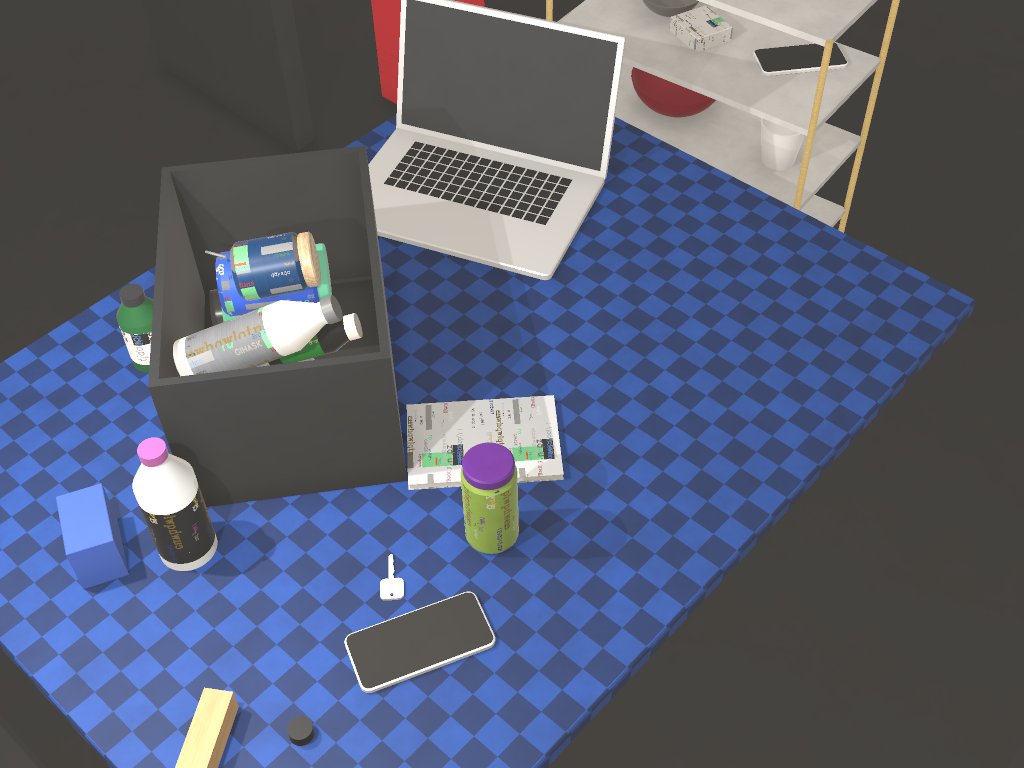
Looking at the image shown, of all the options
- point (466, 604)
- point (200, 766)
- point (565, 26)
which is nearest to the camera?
point (200, 766)

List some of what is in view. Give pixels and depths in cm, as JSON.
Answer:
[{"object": "cap", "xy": [300, 730], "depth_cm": 126.9}, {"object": "box", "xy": [91, 536], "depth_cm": 136.8}]

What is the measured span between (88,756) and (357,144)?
1095 millimetres

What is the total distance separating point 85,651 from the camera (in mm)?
1352

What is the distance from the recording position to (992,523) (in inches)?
90.71

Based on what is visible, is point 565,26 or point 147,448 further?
point 565,26

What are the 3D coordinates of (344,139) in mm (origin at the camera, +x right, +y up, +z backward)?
(-426, 621, -3127)

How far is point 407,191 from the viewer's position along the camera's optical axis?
1.85m

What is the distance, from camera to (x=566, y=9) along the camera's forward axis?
3513mm

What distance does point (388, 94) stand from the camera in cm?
321.7

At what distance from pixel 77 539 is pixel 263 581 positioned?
0.687 feet

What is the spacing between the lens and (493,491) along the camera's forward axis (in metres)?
1.34

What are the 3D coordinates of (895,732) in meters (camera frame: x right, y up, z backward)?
(0.633, -0.575, -2.030)

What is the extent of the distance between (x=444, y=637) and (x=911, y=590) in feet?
3.86

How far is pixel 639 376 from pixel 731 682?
2.432 feet

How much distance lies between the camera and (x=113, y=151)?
10.207ft

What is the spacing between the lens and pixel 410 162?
6.218ft

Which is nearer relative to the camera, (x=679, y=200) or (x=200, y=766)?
(x=200, y=766)
